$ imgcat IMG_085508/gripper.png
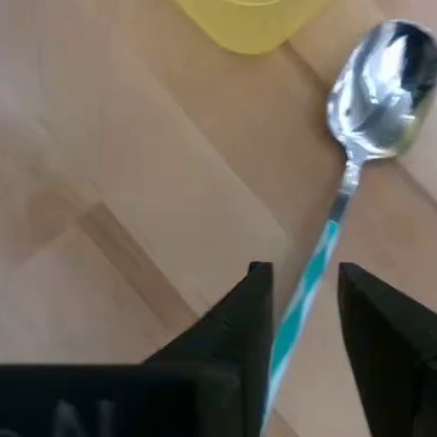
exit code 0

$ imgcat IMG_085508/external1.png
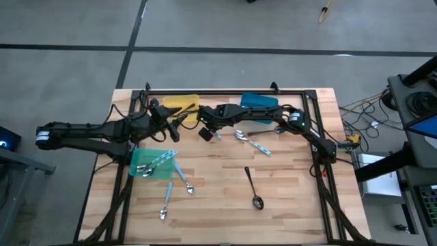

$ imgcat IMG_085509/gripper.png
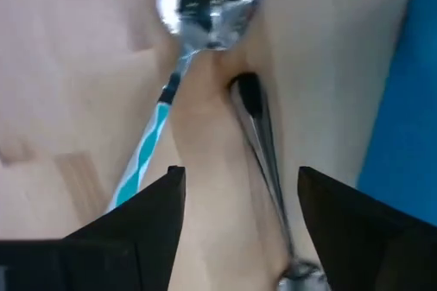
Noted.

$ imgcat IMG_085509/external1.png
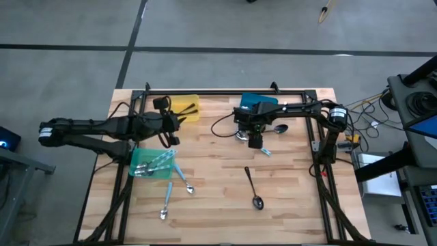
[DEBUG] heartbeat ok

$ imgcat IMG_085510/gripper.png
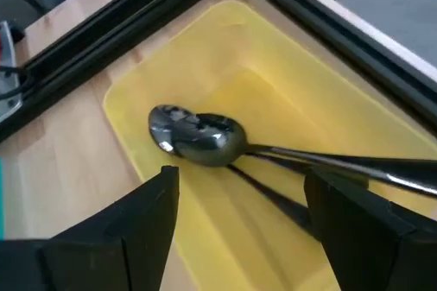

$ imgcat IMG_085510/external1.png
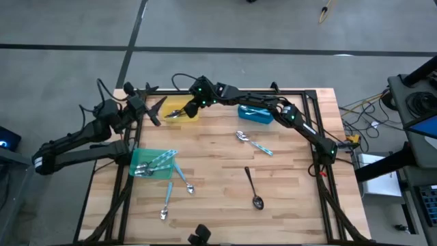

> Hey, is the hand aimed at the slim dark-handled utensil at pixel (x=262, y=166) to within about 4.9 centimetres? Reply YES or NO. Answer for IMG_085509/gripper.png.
YES
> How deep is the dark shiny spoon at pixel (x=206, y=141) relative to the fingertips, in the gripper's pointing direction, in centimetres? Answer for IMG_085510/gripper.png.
approx. 9.5 centimetres
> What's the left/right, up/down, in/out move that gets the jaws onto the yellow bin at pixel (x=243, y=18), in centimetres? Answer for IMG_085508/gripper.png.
2.3 centimetres left / 7.3 centimetres up / 7.0 centimetres forward
